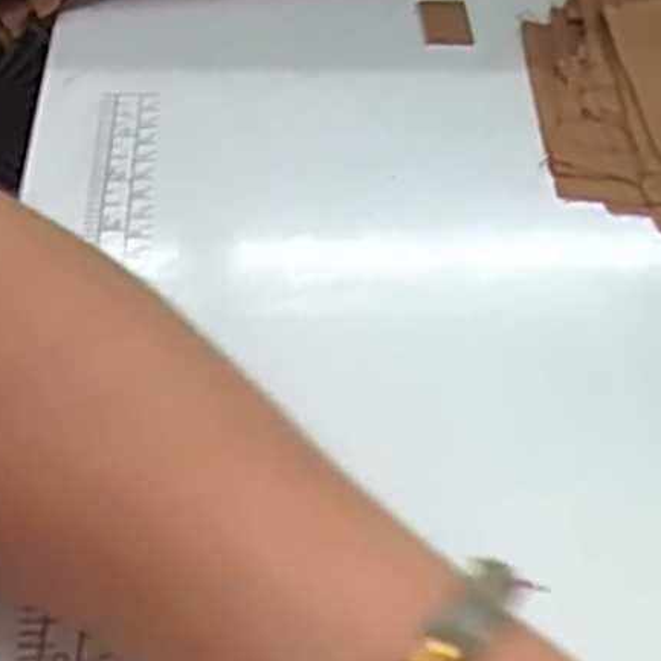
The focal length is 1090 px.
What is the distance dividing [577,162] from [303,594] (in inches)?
9.24

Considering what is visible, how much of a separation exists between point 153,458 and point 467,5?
30.5cm

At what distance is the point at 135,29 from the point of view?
0.445 m

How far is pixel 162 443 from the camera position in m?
0.219

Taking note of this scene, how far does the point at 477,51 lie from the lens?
440 mm

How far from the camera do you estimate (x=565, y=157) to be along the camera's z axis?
0.400 metres

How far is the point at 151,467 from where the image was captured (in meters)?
0.218

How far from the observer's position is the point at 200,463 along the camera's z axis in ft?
0.725

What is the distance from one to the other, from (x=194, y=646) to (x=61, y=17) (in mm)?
293

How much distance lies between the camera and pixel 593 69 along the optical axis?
0.423 metres

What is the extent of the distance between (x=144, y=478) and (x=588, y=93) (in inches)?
10.60

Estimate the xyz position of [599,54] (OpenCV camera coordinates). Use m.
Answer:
(0.105, -0.109, 0.427)

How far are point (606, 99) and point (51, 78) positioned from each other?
0.212m

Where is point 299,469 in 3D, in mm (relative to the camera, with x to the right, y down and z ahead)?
(-6, 28, 228)

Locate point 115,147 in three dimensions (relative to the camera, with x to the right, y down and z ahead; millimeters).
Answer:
(-78, -66, 387)

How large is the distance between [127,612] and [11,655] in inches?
2.13

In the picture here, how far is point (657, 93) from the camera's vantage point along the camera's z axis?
1.343ft

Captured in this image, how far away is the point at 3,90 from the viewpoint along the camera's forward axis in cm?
56.4
